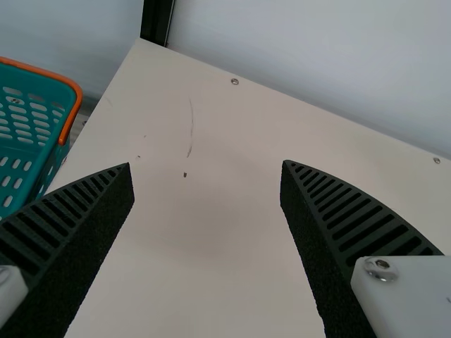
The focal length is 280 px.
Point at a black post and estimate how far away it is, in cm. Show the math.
Location: (156, 20)
Edges: (142, 18), (169, 23)
Size in the image = √((169 - 142)² + (23 - 18)²) = 27 px
Real size ≈ 4.1 cm
Distance = focal length × real size / size in the image = 280 × 4.1 / 27 = 42.5 cm
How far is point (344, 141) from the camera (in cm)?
48.2
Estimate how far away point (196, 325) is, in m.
0.26
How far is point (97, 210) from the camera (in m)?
0.10
